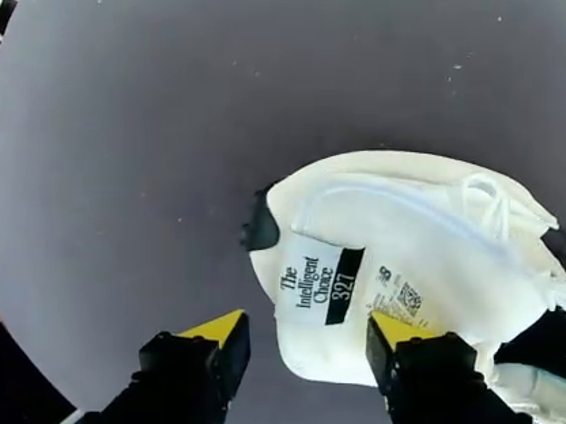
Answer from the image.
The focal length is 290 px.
Estimate the real-world distance between the spot at 434,91 and the spot at 373,2. Give it in centimetres. -> 6.6 centimeters
What depth does the camera see the spot at 373,2 at in centimetres? -> 13.1 centimeters
distance from camera to the spot at 434,91 in centimetres? -> 13.1 centimeters
Identify whichever of the spot at 222,127 and the spot at 265,249 lies farther from the camera. -> the spot at 222,127
depth from camera for the spot at 180,317
Give it in centimetres. -> 18.6 centimeters
What's the distance to the spot at 124,242 from the camera position in centimetres? -> 19.1 centimeters
